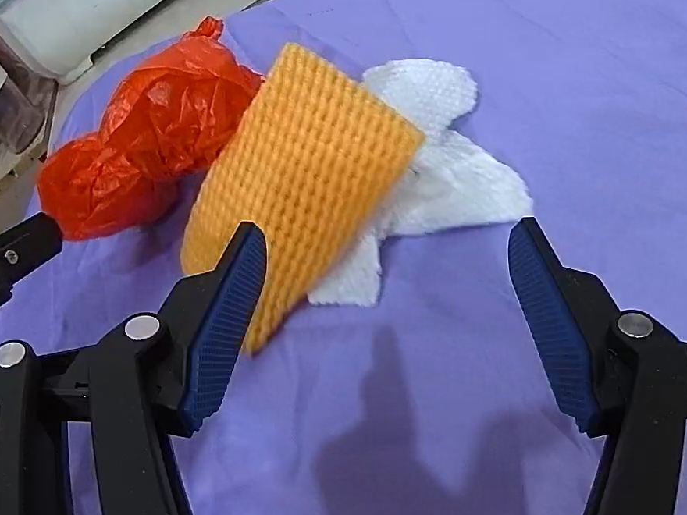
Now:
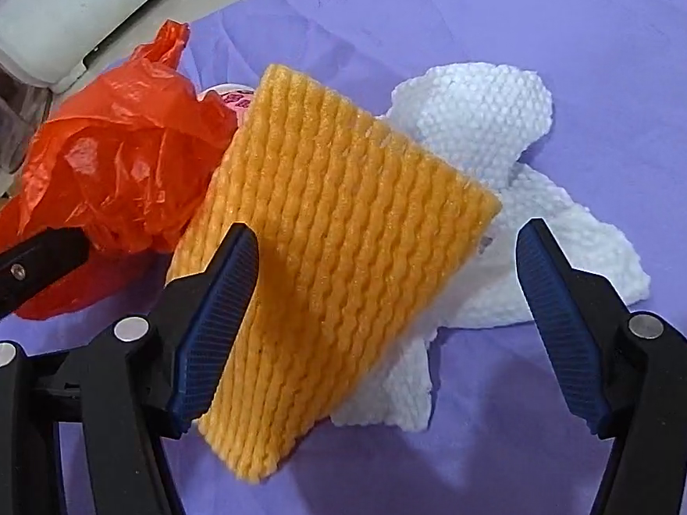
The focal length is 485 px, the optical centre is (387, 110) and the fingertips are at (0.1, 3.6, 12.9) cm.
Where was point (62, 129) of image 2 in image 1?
[146, 75]
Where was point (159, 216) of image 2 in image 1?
[208, 135]
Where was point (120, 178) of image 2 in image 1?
[184, 110]
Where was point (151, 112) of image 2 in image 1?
[210, 67]
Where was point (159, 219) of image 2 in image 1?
[207, 138]
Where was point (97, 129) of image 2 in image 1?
[173, 76]
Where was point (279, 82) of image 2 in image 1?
[293, 53]
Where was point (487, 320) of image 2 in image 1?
[421, 226]
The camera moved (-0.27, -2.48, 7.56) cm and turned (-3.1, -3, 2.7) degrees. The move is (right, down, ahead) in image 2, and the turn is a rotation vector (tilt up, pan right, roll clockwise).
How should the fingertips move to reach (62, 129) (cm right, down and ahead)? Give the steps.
Match in image 1: (146, 75)
Lens distortion: too large to triangulate
Depth ≈ 11.4 cm
Right of the camera ≈ -9.2 cm
Down from the camera ≈ 0.5 cm
Offset = (right, down, depth) - fingertips = (-9.2, 0.5, 11.4) - (0.1, 3.6, 12.9) = (-9.3, -3.1, -1.5) cm
Between the fingers? no
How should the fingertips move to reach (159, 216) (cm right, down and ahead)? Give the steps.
Match in image 1: (208, 135)
Lens distortion: large, but it has little effect on this depth
Without the rotation = (208, 135) rotated by (3.1, 3, -2.7) degrees = (237, 116)
Parallax in y = 116 - 216 = -100 px
Pixels from centre = 116 - 110 = 6 px
Depth = (focal length * move down - pixels from centre * move ahead) / parallax = (485 * (-2.48) - 6 * 7.56) / (-100) = (-1202.8 - 45.36) / (-100) = -1248.16 / (-100) = 12.5 cm
Right of the camera ≈ -6.5 cm
Down from the camera ≈ 3.0 cm
Offset = (right, down, depth) - fingertips = (-6.5, 3.0, 12.5) - (0.1, 3.6, 12.9) = (-6.6, -0.6, -0.4) cm
Between the fingers? no
